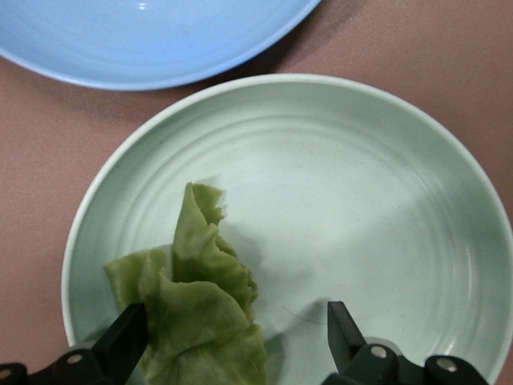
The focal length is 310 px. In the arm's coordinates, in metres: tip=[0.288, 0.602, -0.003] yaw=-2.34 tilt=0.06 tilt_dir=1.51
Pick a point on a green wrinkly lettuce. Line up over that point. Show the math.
Green wrinkly lettuce: at (196, 308)
Where the gripper would land: (238, 306)
Error right in the picture ≈ -0.013 m
Error up in the picture ≈ 0.018 m
Picture right, in the arm's axes = (cos(yaw), sin(yaw)) = (cos(-2.34), sin(-2.34)) = (-0.696, -0.718)
Picture up, in the arm's axes = (-sin(yaw), cos(yaw)) = (0.718, -0.696)
Move = error right × picture right + error up × picture up = -0.013 × (-0.696, -0.718) + 0.018 × (0.718, -0.696) = (0.022, -0.003) m
Target = tip + move = (0.288, 0.602) + (0.022, -0.003) = (0.310, 0.599) m
Length of the move = √(0.022² + (-0.003)²) = 0.022 m
Lined up already (within 0.02 m)? 0.022 ≥ 0.02, so no
